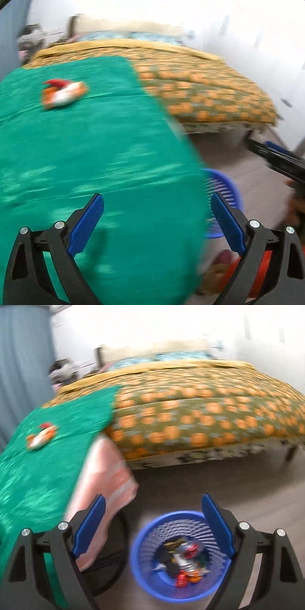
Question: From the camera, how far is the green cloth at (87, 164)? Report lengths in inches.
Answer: About 7.3 inches.

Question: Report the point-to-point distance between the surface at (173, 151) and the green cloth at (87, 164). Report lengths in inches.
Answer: The distance is about 5.1 inches.

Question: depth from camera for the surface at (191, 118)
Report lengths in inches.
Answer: It's 21.6 inches away.

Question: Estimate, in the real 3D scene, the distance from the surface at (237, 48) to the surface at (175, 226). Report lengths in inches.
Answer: Just about 97.9 inches.

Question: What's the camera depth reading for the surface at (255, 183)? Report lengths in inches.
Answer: Around 32.3 inches.

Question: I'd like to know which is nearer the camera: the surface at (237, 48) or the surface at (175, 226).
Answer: The surface at (175, 226), it seems.

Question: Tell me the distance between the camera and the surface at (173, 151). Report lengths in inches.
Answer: Looks like 8.8 inches.

